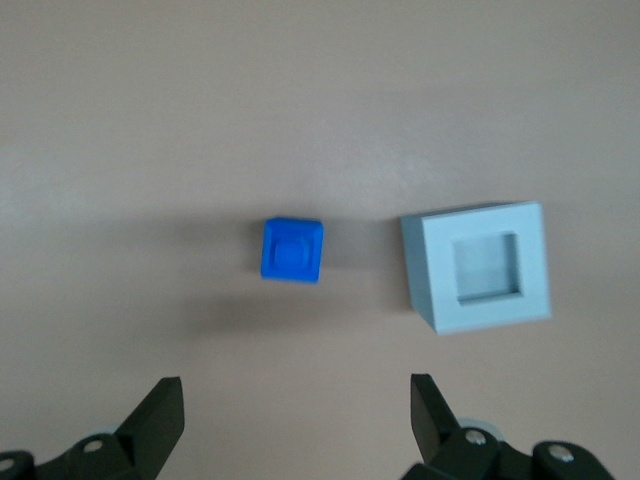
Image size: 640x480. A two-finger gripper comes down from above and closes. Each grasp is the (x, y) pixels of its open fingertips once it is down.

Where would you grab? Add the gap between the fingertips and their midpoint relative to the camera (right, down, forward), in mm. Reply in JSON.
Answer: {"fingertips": [[253, 244], [333, 252]], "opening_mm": 66, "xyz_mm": [-25, 6, 318]}

